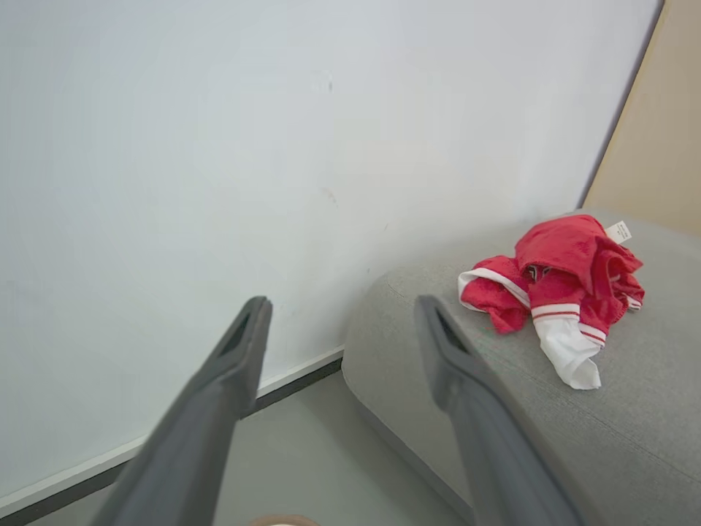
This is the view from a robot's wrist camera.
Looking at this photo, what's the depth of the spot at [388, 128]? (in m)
The depth is 0.650m.
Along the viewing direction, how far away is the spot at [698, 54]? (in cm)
Estimated at 115.6cm.
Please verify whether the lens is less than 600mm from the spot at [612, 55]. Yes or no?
no
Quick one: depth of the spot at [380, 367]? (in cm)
58.7cm from the camera.
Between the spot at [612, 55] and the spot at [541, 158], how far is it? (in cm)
About 45.9cm, straight-line.
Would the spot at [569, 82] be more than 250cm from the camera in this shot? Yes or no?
no
